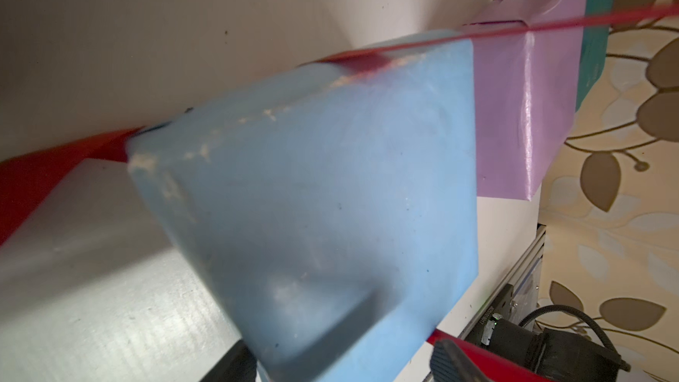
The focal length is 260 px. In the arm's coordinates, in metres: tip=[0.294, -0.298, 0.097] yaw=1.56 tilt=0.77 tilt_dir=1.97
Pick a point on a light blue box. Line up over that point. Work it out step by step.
Light blue box: pixel (336, 177)
Going straight down, the gripper lands at: (344, 351)
Error right in the picture ≈ -0.003 m
Error up in the picture ≈ 0.061 m
Picture right, in the arm's axes = (cos(yaw), sin(yaw)) = (cos(1.56), sin(1.56)) = (0.011, 1.000)
Picture up, in the arm's axes = (-sin(yaw), cos(yaw)) = (-1.000, 0.011)
Move = error right × picture right + error up × picture up = -0.003 × (0.011, 1.000) + 0.061 × (-1.000, 0.011) = (-0.061, -0.002) m
Target = tip + move = (0.294, -0.298) + (-0.061, -0.002) = (0.233, -0.300) m
Distance to move = √((-0.061)² + (-0.002)²) = 0.061 m
Lined up to begin with (within 0.02 m)? 0.061 ≥ 0.02, so no
